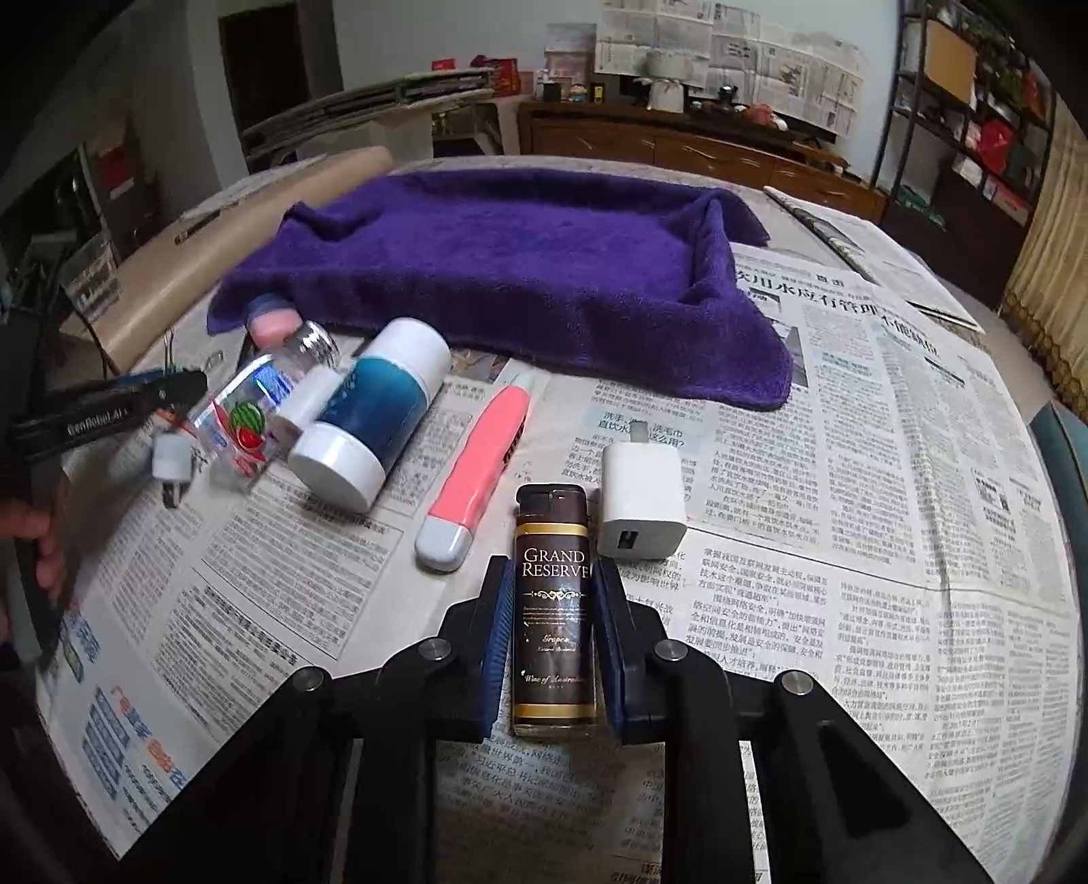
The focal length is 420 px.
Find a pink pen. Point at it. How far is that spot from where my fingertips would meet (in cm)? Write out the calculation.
Where the fingertips would meet: at (555, 580), depth ~ 12.9 cm
Pink pen: at (443, 538), depth ~ 13.0 cm
Forward = object depth - fingertip depth = 13.0 - 12.9 = 0.1 cm
Right of the fingertips ~ -3.6 cm
Down from the fingertips ~ -1.3 cm
Total distance = sqrt(forward**2 + right**2 + down**2) = sqrt(0.1**2 + (-3.6)**2 + (-1.3)**2) = 3.8 cm
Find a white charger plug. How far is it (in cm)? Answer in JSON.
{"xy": [644, 520], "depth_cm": 11.5}
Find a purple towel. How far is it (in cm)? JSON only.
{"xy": [602, 274], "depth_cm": 23.6}
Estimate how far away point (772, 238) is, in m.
0.308
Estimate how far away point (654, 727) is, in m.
0.061
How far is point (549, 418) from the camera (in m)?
0.173
